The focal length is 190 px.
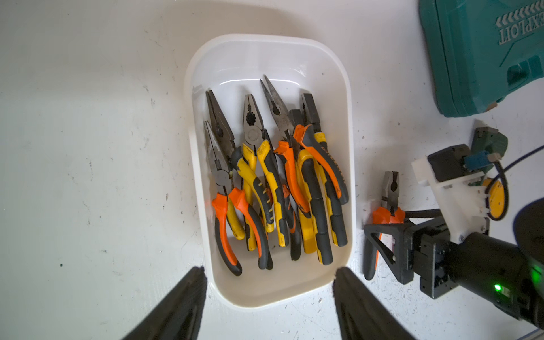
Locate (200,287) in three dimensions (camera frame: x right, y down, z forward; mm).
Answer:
(-33, 52, 88)

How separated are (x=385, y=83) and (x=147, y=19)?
320 mm

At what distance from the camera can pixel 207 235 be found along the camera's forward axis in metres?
0.171

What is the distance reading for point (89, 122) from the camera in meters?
0.195

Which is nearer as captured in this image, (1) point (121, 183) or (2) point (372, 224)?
(1) point (121, 183)

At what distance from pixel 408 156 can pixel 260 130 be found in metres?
0.256

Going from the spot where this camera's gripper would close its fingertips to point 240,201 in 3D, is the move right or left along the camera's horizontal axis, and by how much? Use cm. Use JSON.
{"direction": "left", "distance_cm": 3.3}

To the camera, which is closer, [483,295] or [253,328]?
[483,295]

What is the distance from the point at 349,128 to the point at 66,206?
1.000 feet

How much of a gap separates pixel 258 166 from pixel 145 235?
0.488 ft

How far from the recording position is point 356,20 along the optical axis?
0.268 m

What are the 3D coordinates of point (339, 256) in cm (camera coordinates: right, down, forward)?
(7.9, 9.4, 21.7)

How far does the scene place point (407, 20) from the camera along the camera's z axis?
11.45 inches

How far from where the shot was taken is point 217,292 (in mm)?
176

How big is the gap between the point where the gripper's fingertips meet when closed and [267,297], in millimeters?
131

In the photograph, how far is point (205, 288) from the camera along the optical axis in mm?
97

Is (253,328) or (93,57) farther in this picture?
(253,328)

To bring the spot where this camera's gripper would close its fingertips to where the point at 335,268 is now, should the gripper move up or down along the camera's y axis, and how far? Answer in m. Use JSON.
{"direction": "down", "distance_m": 0.055}

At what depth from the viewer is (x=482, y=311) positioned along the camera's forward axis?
39.7 centimetres

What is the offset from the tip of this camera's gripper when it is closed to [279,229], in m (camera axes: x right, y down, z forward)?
(0.010, 0.016, 0.127)

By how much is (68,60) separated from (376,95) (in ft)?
1.226

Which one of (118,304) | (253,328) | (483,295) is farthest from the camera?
(253,328)

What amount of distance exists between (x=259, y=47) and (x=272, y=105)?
6.1 centimetres

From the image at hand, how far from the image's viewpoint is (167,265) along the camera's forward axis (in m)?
0.226

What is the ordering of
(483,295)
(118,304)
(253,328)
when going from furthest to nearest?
(253,328), (118,304), (483,295)

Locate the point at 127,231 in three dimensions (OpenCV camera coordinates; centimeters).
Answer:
(-16.0, 6.5, 21.2)

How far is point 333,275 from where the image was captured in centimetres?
21.2
